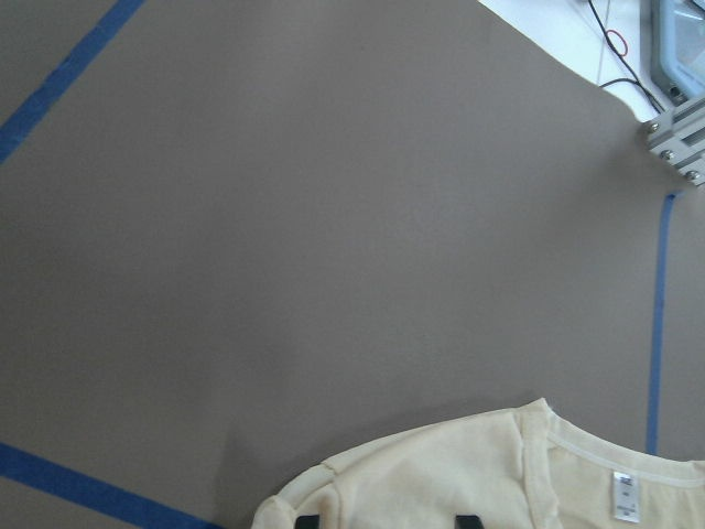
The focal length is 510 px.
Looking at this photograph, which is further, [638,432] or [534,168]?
[534,168]

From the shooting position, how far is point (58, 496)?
0.614ft

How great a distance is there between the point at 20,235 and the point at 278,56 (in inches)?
6.61

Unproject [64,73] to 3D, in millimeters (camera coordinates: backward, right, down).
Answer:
(-240, -136, -91)

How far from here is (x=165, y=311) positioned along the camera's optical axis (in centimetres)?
22.4

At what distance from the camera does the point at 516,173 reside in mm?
353

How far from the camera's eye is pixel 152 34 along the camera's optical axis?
26.7 cm

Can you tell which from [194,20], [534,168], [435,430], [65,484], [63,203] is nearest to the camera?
[65,484]

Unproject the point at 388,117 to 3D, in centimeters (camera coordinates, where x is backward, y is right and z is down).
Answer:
(-31.9, 2.2, -9.3)

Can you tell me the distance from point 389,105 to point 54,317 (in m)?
0.221

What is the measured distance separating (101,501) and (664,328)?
0.367 metres

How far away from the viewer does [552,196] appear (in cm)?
36.2

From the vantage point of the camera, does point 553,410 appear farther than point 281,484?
Yes

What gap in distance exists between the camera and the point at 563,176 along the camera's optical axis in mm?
374

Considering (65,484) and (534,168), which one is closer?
(65,484)

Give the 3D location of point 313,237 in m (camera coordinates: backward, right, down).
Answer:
(-0.268, -0.021, -0.016)

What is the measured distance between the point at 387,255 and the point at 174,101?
13.6 centimetres

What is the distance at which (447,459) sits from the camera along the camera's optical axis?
0.844ft

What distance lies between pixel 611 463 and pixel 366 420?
0.165 metres

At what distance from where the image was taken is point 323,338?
0.827ft

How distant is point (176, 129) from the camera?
255 millimetres

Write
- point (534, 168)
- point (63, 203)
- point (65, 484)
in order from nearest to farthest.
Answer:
point (65, 484)
point (63, 203)
point (534, 168)

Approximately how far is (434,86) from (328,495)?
0.262 meters
